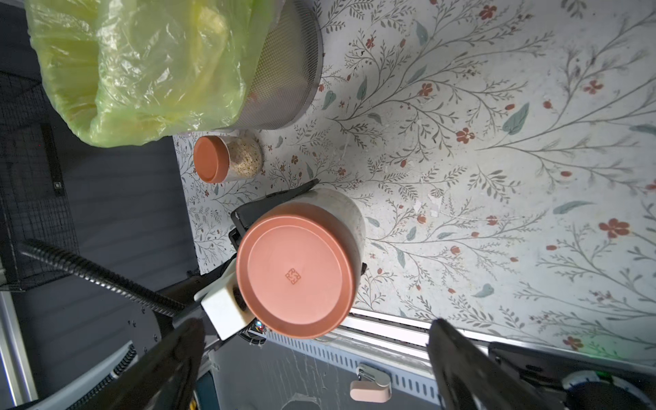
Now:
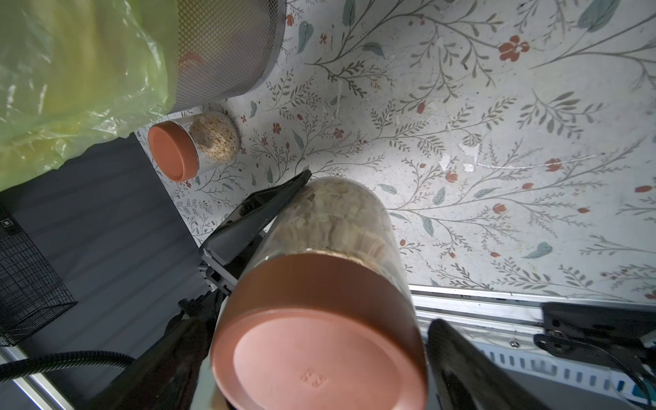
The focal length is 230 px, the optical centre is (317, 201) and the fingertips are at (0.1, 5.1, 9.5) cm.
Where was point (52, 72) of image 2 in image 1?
[182, 84]
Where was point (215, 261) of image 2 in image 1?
[240, 223]
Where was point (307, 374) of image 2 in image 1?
[290, 272]
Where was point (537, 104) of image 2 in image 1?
[480, 174]
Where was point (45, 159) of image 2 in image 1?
[149, 133]
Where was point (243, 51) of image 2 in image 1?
[284, 100]
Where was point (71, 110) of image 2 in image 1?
[180, 108]
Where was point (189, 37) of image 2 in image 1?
[256, 84]
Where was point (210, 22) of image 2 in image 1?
[269, 78]
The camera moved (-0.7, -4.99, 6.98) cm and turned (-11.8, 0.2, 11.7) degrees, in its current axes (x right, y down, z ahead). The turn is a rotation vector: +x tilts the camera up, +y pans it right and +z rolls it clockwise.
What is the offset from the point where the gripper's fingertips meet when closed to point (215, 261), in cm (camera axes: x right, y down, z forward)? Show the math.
Same point in image 1: (240, 223)
Lens distortion: small
With the camera's turn undone = (240, 223) rotated by (11.8, -0.2, -11.7) degrees = (241, 191)
Parallax in y = 191 - 261 = -70 px
Pixels from centre = 191 - 201 = -10 px
Depth = (focal length · move down - pixels from centre · move ahead) / parallax = (230 · (-4.99) - (-10) · 6.98) / (-70) = (-1147.7 - (-69.8)) / (-70) = -1077.9 / (-70) = 15.4 cm
Right of the camera ≈ -6.8 cm
Down from the camera ≈ 3.8 cm
Offset = (right, down, depth) - fingertips = (-6.8, 3.8, 15.4) - (0.1, 5.1, 9.5) = (-6.9, -1.3, 5.9) cm
Between the fingers? no
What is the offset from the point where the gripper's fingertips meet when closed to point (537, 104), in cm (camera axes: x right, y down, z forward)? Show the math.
Same point in image 1: (480, 174)
Lens distortion: small
With the camera's turn undone = (480, 174) rotated by (11.8, -0.2, -11.7) degrees = (475, 89)
Parallax in x = 475 - 537 = -62 px
Pixels from centre = 475 - 317 = 158 px
Depth = (focal length · move right - pixels from centre · move ahead) / parallax = (230 · (-0.7) - 158 · 6.98) / (-62) = (-161 - 1102.84) / (-62) = -1263.84 / (-62) = 20.4 cm
Right of the camera ≈ 19.6 cm
Down from the camera ≈ -8.0 cm
Offset = (right, down, depth) - fingertips = (19.6, -8.0, 20.4) - (0.1, 5.1, 9.5) = (19.5, -13.1, 10.9) cm
Between the fingers? no
